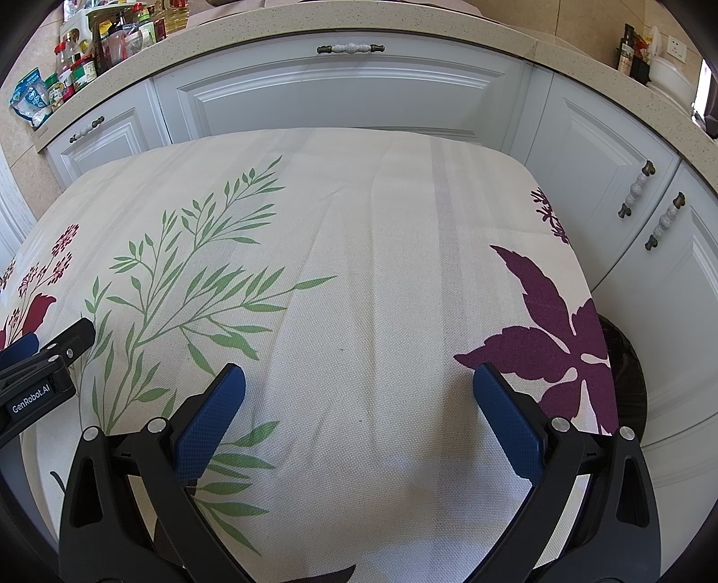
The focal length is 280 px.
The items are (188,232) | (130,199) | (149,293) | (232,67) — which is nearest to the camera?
(149,293)

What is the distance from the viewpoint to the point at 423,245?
0.507 ft

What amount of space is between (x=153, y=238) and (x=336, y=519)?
209 millimetres

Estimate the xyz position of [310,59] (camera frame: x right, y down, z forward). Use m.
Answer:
(-0.090, -0.411, 0.364)

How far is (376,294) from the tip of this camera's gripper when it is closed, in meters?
0.03

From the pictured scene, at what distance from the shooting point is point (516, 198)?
0.624ft

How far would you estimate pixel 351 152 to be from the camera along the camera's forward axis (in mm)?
224

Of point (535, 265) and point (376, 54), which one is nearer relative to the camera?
point (535, 265)

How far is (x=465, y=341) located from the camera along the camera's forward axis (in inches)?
4.71

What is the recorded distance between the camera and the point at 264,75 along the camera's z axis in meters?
0.37

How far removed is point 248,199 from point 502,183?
0.21 meters

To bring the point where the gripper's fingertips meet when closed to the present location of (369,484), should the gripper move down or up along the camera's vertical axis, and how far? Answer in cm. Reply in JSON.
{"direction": "down", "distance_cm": 3.7}

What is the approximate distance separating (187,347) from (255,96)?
499 millimetres

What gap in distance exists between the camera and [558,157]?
42.3 centimetres

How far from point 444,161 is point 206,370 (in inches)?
9.26

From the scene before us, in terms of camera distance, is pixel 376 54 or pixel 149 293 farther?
pixel 376 54

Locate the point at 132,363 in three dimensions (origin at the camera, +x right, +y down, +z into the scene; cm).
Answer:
(-12.2, 4.0, 10.7)

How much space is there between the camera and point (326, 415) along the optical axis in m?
0.10

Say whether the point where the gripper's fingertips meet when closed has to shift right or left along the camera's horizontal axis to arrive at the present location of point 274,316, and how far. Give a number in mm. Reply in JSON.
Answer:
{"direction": "left", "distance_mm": 42}

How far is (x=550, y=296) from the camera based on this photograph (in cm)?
13.4

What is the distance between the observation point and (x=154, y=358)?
11.0cm

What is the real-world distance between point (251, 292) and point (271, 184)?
4.02 inches

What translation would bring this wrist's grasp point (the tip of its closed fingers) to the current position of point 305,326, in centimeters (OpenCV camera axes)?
(-2.6, -1.9, -0.5)

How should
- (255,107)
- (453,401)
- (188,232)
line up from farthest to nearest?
1. (255,107)
2. (188,232)
3. (453,401)

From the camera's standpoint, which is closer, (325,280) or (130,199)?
(325,280)

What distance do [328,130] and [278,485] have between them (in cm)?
29.6

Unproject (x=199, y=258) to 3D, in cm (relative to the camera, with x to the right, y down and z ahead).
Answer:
(-9.9, -1.9, 15.0)
